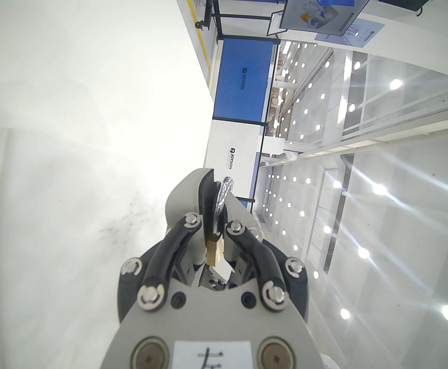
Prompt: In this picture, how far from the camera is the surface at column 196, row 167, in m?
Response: It's 0.552 m away.

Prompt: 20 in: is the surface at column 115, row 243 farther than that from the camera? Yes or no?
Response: no

